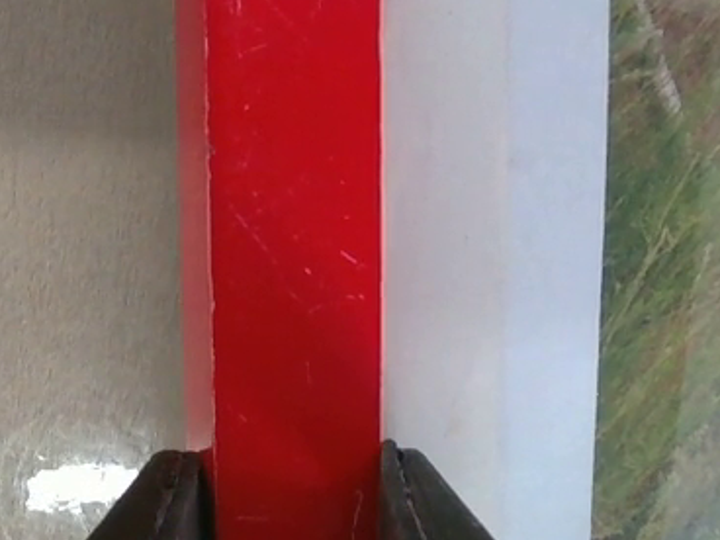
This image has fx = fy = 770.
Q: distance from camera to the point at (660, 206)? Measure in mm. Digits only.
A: 192
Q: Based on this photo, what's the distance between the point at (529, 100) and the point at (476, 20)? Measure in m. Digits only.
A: 0.021
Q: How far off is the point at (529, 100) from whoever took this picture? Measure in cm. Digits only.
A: 16.8
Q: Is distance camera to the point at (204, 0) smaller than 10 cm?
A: yes
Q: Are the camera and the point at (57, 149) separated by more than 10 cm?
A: yes
